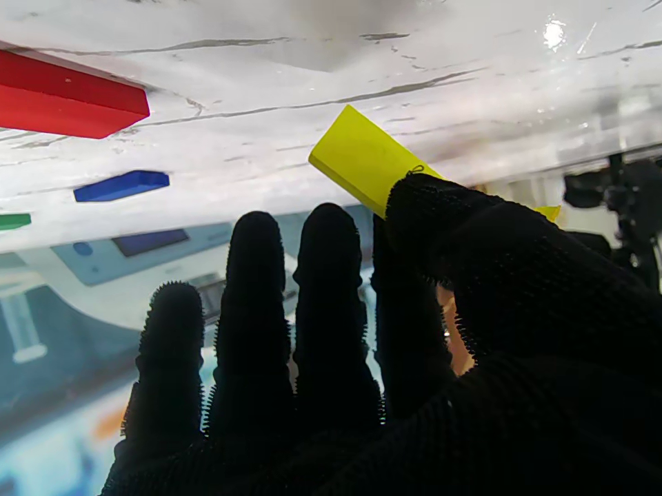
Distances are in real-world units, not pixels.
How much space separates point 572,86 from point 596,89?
0.026 meters

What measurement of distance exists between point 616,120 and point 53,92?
0.380 metres

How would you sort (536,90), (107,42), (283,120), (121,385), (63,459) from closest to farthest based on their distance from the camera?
1. (107,42)
2. (283,120)
3. (536,90)
4. (63,459)
5. (121,385)

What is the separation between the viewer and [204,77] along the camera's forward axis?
0.096m

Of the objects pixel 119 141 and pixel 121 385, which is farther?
pixel 121 385

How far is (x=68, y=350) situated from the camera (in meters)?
0.583

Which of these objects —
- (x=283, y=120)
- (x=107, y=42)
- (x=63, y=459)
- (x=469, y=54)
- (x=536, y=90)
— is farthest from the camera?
(x=63, y=459)

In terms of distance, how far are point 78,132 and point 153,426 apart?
0.076 m

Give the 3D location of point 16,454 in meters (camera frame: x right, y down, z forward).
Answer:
(-0.417, 0.274, 0.511)

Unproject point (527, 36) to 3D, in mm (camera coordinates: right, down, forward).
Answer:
(57, -61, 105)

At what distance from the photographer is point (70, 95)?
79 mm

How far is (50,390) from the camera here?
0.555 metres

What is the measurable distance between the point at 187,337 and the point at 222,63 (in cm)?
7.4

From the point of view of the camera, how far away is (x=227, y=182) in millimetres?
250

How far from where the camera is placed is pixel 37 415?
1.765ft

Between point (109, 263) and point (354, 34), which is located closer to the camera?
point (354, 34)

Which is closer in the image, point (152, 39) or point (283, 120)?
point (152, 39)

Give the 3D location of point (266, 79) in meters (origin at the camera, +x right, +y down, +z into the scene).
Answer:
(-0.017, -0.046, 0.104)

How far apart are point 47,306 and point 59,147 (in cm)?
58.2

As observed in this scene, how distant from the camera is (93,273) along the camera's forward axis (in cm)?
63.5

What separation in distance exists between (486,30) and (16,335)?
0.687 meters

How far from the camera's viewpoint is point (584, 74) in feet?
0.494

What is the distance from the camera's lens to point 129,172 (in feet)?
0.570
